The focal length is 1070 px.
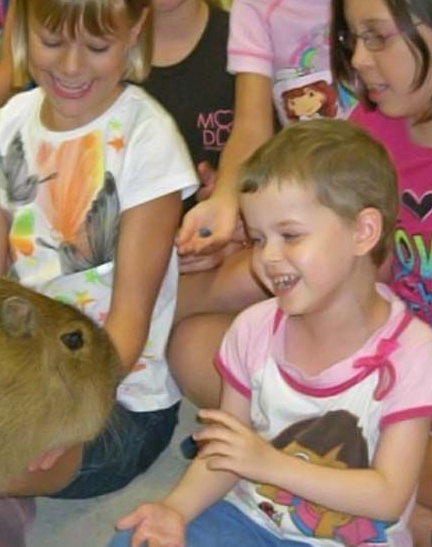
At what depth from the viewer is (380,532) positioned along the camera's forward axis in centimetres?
158

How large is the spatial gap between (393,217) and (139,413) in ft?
2.26

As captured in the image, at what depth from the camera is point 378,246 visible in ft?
5.04

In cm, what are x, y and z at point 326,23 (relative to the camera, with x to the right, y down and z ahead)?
(22, -51, 219)

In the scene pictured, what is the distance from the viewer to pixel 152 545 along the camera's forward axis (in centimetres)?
155

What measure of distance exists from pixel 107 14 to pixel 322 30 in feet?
1.87

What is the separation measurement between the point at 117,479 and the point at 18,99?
0.73 metres

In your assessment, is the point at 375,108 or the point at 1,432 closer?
the point at 1,432

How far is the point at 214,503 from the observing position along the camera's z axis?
5.46ft

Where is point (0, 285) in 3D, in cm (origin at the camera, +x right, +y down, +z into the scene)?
(-30, 2, 151)

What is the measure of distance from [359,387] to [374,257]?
0.19 metres

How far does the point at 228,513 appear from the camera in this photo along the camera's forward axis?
1659 mm

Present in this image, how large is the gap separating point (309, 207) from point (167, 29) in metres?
1.00

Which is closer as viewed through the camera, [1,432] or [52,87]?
[1,432]

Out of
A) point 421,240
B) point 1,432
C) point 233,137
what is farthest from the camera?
point 233,137

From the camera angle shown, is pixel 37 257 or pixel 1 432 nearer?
pixel 1 432

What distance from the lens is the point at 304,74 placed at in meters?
2.22

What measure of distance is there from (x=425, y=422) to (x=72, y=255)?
0.70 metres

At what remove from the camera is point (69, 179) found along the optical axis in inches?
73.5

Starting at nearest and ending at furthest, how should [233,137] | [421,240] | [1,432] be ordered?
[1,432], [421,240], [233,137]

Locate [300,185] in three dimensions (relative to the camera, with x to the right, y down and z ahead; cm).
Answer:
(12, -12, 147)

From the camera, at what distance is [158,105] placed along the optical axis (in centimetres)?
190

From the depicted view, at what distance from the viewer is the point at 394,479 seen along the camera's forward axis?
4.90ft
